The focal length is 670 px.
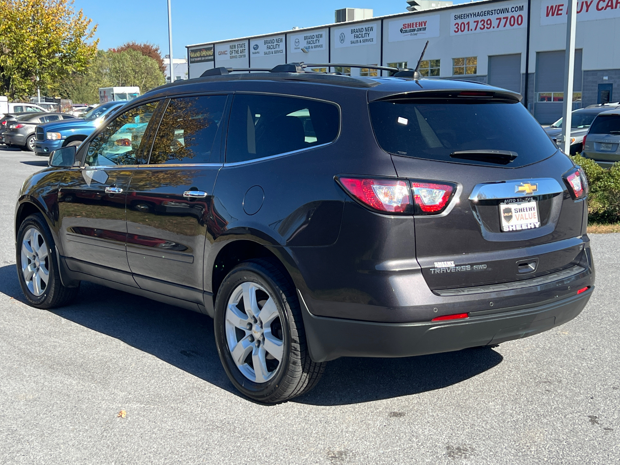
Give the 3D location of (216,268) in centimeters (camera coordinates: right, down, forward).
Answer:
(-58, 22, 413)

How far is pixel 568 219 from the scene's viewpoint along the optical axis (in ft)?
12.5

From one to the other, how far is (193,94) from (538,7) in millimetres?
36380

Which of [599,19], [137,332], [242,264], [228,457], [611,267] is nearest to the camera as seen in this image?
[228,457]

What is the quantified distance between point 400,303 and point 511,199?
838mm

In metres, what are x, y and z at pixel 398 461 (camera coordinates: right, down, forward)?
(0.42, 1.08, 3.16)

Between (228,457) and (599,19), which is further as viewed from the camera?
(599,19)

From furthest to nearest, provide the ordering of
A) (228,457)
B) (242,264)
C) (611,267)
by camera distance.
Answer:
1. (611,267)
2. (242,264)
3. (228,457)

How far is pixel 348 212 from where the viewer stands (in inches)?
131

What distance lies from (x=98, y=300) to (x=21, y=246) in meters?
0.83

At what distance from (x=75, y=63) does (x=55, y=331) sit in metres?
39.3

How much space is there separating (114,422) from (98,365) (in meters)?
0.90

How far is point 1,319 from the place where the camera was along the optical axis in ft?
17.9

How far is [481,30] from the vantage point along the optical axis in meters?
39.6

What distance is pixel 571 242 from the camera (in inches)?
151

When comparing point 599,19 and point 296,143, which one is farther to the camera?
point 599,19

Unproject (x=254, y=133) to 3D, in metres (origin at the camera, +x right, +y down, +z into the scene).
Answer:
(-0.33, -0.60, 4.05)

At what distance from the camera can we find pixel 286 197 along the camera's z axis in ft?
11.9

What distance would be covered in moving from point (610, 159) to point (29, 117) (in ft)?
78.1

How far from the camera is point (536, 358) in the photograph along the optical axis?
14.7 ft

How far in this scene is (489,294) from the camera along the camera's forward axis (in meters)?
3.38

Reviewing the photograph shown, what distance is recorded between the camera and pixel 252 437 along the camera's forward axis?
11.3 feet

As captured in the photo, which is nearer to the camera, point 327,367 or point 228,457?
point 228,457
